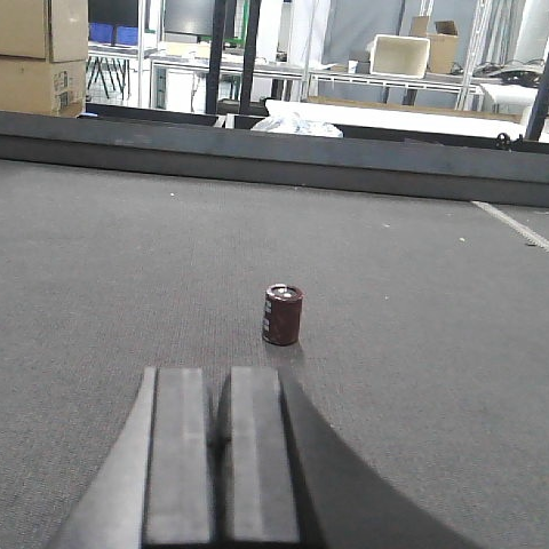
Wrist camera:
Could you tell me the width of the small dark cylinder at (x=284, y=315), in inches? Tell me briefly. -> The small dark cylinder at (x=284, y=315) is roughly 1.1 in across.
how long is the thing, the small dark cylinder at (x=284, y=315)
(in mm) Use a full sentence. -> In the real world, the longest dimension of the small dark cylinder at (x=284, y=315) is about 48 mm.
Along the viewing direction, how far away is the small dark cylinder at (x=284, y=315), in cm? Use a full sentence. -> The camera is separated from the small dark cylinder at (x=284, y=315) by 44.2 cm.
